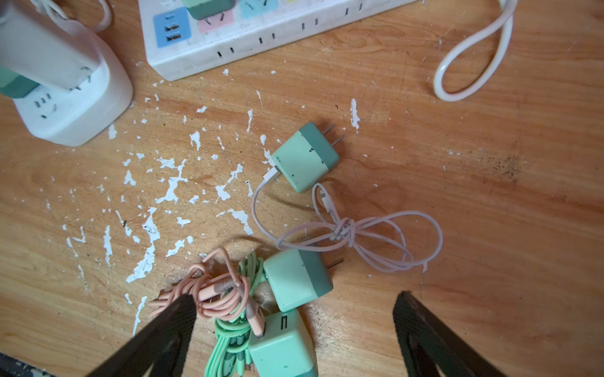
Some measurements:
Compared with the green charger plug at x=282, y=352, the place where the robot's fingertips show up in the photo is higher.
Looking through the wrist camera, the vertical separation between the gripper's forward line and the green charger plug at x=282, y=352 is 8.4 centimetres down.
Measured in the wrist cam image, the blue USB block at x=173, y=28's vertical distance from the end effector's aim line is 12.0 centimetres up.
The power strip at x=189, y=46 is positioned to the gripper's left.
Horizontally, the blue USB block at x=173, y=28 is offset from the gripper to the left.
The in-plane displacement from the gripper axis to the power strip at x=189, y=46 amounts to 9.4 centimetres left and 10.4 centimetres up.
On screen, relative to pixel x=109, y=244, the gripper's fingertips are lower.
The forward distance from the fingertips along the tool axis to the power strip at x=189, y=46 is 16.7 centimetres.
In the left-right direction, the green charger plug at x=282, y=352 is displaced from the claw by 0.8 centimetres left.
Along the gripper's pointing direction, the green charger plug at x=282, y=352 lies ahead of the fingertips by 2.3 centimetres.
